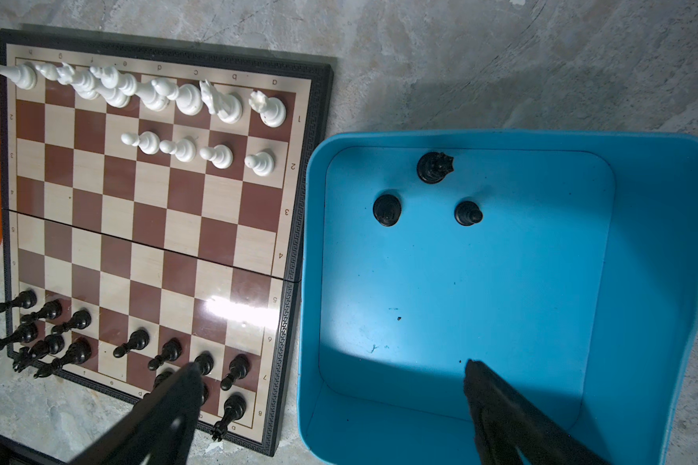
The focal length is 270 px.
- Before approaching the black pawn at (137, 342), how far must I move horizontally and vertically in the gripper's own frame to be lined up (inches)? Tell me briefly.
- Shift 6.3 inches left and 3.7 inches down.
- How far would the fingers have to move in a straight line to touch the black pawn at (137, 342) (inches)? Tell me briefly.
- 8.2 inches.
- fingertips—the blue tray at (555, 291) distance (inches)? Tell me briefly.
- It's 6.7 inches.
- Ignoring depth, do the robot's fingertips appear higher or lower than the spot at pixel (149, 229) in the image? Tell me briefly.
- In the image, the robot's fingertips appear lower than the spot at pixel (149, 229).
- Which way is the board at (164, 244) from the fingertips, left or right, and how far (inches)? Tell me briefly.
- Estimate: 5.2 inches left.
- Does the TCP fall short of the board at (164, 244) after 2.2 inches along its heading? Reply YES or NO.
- YES.
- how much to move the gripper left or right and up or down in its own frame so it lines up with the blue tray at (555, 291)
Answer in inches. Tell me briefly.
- Move the gripper 5.9 inches right and 1.2 inches down.
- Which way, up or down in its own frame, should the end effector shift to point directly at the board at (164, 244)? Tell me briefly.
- Go down.
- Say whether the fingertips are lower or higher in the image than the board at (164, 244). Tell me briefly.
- The fingertips are lower in the image.
